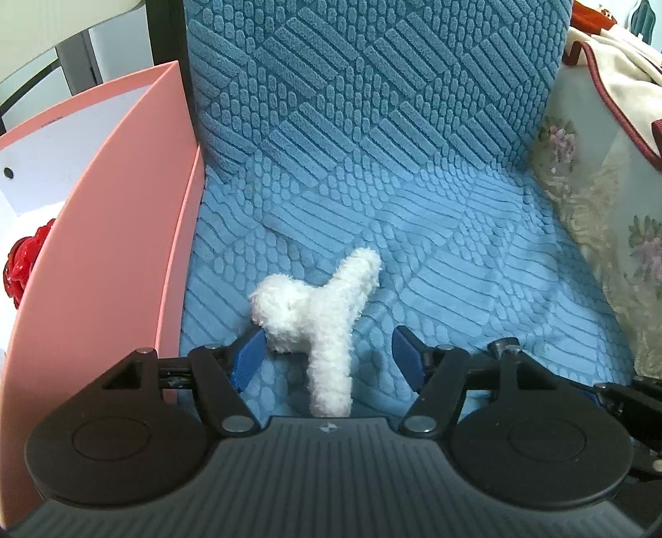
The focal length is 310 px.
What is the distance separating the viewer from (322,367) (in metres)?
0.138

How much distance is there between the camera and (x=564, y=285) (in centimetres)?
21.9

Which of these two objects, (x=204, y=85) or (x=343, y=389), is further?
(x=204, y=85)

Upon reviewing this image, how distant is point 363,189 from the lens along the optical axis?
0.889 feet

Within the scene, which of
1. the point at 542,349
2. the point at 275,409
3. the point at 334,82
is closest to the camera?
the point at 275,409

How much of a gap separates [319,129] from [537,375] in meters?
0.249

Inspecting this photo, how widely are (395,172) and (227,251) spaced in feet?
0.552

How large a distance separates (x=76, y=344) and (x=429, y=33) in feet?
0.999

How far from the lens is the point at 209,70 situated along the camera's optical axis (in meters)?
0.199

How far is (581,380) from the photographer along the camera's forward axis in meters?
0.168

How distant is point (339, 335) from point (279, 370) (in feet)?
0.169

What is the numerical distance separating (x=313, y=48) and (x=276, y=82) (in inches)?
1.66

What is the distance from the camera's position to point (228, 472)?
1.83 inches

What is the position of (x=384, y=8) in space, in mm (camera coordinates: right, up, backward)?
(41, 202, -184)

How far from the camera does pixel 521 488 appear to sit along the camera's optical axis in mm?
37

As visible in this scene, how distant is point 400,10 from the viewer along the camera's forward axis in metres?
0.186

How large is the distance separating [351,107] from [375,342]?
7.59 inches

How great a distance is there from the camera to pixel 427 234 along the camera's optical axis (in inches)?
9.60

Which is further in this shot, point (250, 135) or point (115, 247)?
point (250, 135)

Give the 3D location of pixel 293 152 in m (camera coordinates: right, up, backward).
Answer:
(-0.034, 0.099, -0.266)

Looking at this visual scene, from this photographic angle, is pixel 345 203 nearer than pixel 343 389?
No

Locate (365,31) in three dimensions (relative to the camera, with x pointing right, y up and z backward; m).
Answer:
(0.027, 0.187, -0.200)

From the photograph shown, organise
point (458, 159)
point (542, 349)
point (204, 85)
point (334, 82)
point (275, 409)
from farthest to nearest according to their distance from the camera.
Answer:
point (458, 159), point (334, 82), point (204, 85), point (542, 349), point (275, 409)
